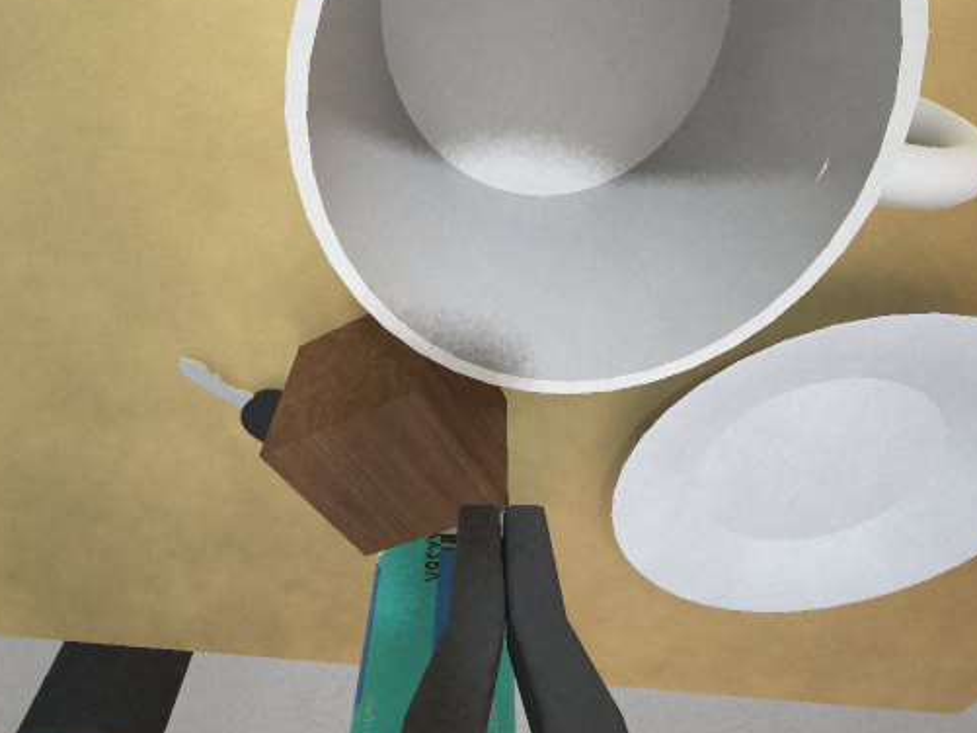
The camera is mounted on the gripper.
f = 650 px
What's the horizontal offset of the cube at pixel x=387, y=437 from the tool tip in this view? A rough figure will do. 3 centimeters to the left or so.
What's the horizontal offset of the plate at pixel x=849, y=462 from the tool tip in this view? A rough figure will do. 14 centimeters to the right or so.
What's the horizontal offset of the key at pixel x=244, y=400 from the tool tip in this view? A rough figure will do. 9 centimeters to the left or so.
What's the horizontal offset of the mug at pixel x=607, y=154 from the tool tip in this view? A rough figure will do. 3 centimeters to the right or so.
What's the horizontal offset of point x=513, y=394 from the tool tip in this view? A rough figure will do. 1 centimeter to the right or so.
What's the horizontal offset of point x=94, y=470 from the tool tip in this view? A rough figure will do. 16 centimeters to the left or so.
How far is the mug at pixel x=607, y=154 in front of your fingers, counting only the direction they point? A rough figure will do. 8 centimeters from the fingertips.
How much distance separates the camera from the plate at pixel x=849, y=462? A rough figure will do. 26 centimeters from the camera.
